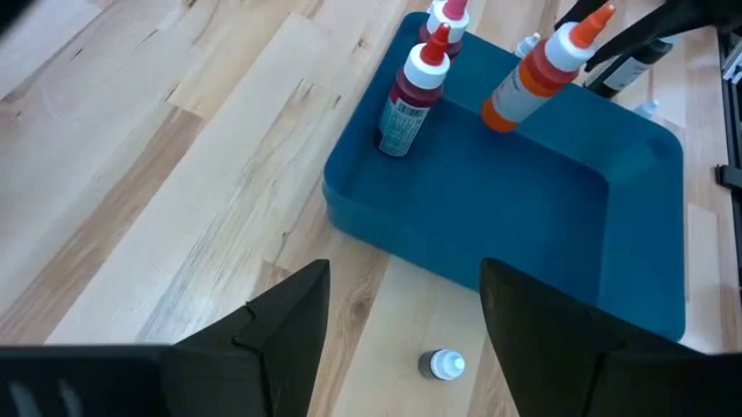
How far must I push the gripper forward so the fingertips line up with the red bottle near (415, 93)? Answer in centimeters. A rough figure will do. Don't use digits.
Seventeen centimetres.

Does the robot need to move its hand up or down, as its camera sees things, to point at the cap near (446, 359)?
Down.

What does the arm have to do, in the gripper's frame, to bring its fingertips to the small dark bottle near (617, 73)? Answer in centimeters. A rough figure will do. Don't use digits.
Right by twenty-four centimetres, then up by six centimetres, then forward by thirty-one centimetres.

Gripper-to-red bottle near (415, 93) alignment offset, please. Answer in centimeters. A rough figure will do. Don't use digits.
Right by two centimetres, then up by four centimetres.

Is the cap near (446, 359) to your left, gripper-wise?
No.

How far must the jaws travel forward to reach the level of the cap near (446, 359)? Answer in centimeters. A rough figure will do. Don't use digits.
Nine centimetres.

